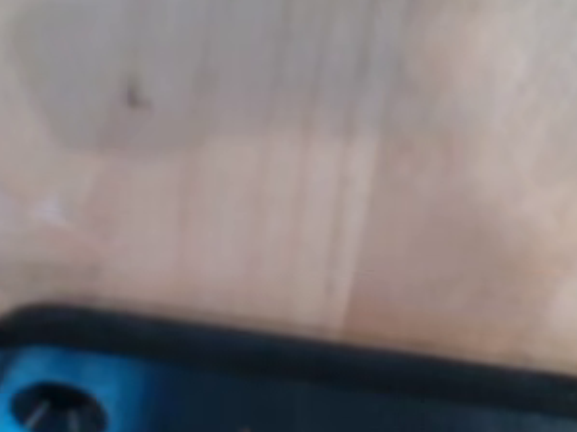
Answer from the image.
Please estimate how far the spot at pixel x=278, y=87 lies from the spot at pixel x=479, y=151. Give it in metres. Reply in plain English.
A straight line from the spot at pixel x=278, y=87 to the spot at pixel x=479, y=151 would be 0.020m long.
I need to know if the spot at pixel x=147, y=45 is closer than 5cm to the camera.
No.
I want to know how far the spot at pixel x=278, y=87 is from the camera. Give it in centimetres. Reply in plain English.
The spot at pixel x=278, y=87 has a depth from the camera of 10.8cm.
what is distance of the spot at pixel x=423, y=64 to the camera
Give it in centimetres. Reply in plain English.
The spot at pixel x=423, y=64 sits 10.5cm from the camera.
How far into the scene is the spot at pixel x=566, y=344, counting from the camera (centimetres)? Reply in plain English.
Measured from the camera, the spot at pixel x=566, y=344 is 12.8cm away.
